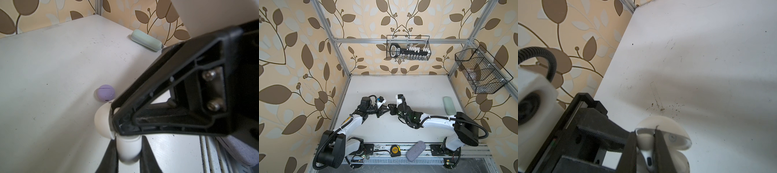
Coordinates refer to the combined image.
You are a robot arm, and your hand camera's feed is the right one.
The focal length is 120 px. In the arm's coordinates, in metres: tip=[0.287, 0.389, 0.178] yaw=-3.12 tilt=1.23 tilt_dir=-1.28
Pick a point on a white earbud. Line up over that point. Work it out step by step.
White earbud: at (647, 159)
Spot straight below the gripper: (643, 138)
Gap right in the picture ~ 0.000 m
Gap up in the picture ~ -0.013 m
Picture right, in the arm's axes = (cos(yaw), sin(yaw)) = (cos(-3.12), sin(-3.12)) = (-1.000, -0.022)
Picture up, in the arm's axes = (-sin(yaw), cos(yaw)) = (0.022, -1.000)
Move = gap right * picture right + gap up * picture up = 0.000 * (-1.000, -0.022) + (-0.013) * (0.022, -1.000) = (0.000, 0.013) m
Target = tip + move = (0.287, 0.389) + (0.000, 0.013) = (0.287, 0.402) m
Length of the move = sqrt(0.000**2 + 0.013**2) = 0.013 m
Lined up already (within 0.02 m)? 0.013 < 0.02, so yes
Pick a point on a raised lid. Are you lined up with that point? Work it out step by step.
Raised lid: at (664, 125)
Spot straight below the gripper: (643, 138)
Gap right in the picture ~ 0.014 m
Gap up in the picture ~ 0.009 m
Picture right, in the arm's axes = (cos(yaw), sin(yaw)) = (cos(-3.12), sin(-3.12)) = (-1.000, -0.022)
Picture up, in the arm's axes = (-sin(yaw), cos(yaw)) = (0.022, -1.000)
Move = gap right * picture right + gap up * picture up = 0.014 * (-1.000, -0.022) + 0.009 * (0.022, -1.000) = (-0.014, -0.009) m
Target = tip + move = (0.287, 0.389) + (-0.014, -0.009) = (0.273, 0.380) m
Length of the move = sqrt((-0.014)**2 + (-0.009)**2) = 0.017 m
Lined up (within 0.02 m)? 0.017 < 0.02, so yes
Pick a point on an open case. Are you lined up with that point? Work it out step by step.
Open case: at (680, 162)
Spot straight below the gripper: (643, 138)
Gap right in the picture ~ 0.017 m
Gap up in the picture ~ -0.014 m
Picture right, in the arm's axes = (cos(yaw), sin(yaw)) = (cos(-3.12), sin(-3.12)) = (-1.000, -0.022)
Picture up, in the arm's axes = (-sin(yaw), cos(yaw)) = (0.022, -1.000)
Move = gap right * picture right + gap up * picture up = 0.017 * (-1.000, -0.022) + (-0.014) * (0.022, -1.000) = (-0.017, 0.014) m
Target = tip + move = (0.287, 0.389) + (-0.017, 0.014) = (0.270, 0.403) m
Length of the move = sqrt((-0.017)**2 + 0.014**2) = 0.022 m
Lined up (within 0.02 m)? 0.022 >= 0.02, so no
